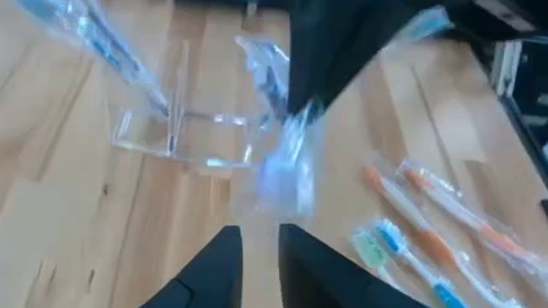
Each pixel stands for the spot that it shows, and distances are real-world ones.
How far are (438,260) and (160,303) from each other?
0.337 metres

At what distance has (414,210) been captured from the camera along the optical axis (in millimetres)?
381

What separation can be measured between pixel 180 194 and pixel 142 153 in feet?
0.182

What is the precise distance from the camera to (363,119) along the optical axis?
17.99 inches

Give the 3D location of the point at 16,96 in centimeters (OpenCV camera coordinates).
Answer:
(-24.5, -5.5, 37.2)

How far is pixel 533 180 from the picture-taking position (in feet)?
1.480

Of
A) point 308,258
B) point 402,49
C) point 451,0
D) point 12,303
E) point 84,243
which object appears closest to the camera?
point 308,258

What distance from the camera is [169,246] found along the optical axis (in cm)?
31.0

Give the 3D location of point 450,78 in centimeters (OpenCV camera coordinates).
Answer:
(21.6, -9.3, 54.6)

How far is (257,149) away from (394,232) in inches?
5.47

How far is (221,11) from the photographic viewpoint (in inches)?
21.34

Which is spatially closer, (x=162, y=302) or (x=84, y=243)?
(x=162, y=302)

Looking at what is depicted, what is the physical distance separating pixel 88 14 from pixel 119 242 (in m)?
0.168

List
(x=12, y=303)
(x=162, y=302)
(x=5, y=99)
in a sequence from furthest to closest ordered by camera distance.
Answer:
(x=5, y=99)
(x=12, y=303)
(x=162, y=302)

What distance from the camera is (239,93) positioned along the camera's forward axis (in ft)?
1.449

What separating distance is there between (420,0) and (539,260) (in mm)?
303

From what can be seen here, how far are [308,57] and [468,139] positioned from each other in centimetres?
36.6

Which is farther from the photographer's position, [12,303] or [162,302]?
[12,303]

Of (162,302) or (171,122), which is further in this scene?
(171,122)

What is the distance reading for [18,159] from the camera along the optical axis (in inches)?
12.92

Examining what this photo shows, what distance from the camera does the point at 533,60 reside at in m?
0.633

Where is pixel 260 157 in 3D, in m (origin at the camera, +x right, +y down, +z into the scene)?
(-0.014, 0.003, 0.389)

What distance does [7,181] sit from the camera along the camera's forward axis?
0.312 m
